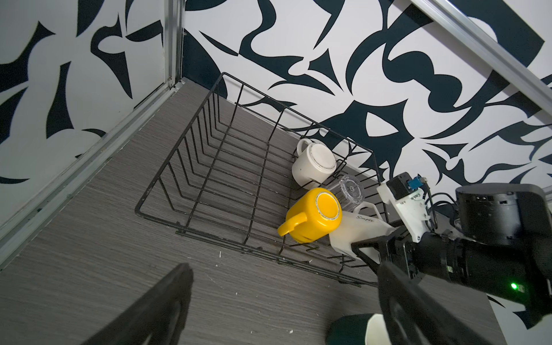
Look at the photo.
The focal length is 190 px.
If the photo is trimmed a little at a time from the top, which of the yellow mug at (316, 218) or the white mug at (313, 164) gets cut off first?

the white mug

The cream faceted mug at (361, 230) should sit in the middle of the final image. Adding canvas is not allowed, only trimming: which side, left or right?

left

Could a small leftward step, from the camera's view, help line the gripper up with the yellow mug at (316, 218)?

no

